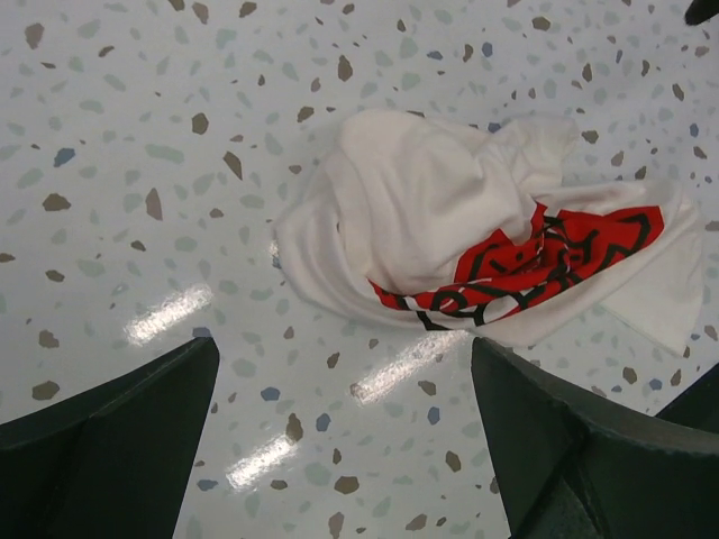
**Question:** What side-to-side motion aligns the claw with the cloth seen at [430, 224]?
**Answer:** 5.9 cm right

**Question:** Is the cloth still farther away than 33 cm along the line the tool tip is pointing? Return a boolean.
**Answer:** False

